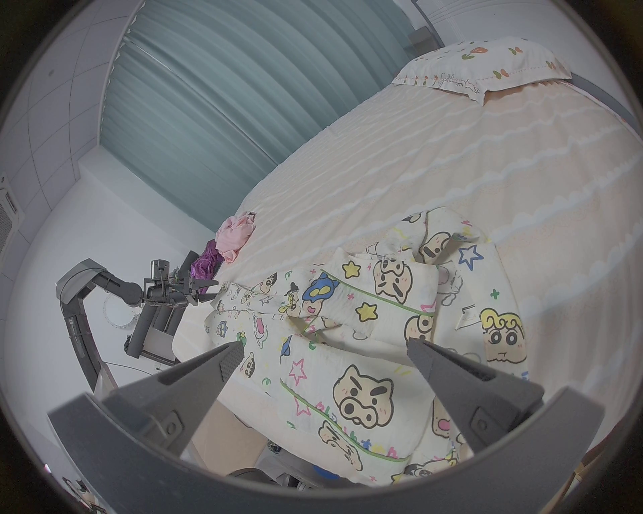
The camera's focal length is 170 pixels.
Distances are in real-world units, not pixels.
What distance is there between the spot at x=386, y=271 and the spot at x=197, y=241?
roughly 2.836 meters

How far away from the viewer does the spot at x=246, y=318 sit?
roughly 0.305 meters

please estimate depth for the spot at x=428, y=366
roughly 0.066 meters

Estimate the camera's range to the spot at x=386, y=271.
roughly 0.155 meters

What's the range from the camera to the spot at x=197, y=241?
roughly 2.237 meters

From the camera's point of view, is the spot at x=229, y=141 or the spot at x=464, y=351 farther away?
the spot at x=229, y=141

